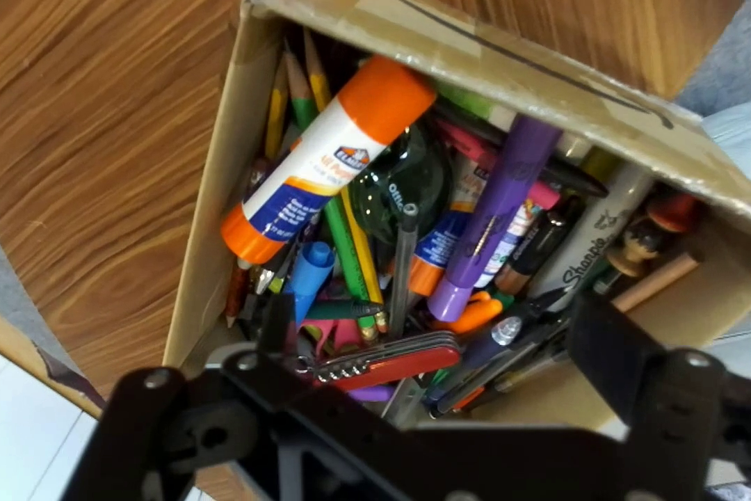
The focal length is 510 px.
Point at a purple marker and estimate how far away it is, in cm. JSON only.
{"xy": [491, 216], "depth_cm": 21.8}
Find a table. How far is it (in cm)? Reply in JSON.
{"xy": [77, 160], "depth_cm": 32.6}
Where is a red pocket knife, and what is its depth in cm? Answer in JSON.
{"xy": [391, 362], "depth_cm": 27.1}
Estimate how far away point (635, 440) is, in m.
0.081
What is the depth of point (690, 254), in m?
0.204
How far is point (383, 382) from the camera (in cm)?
28.4
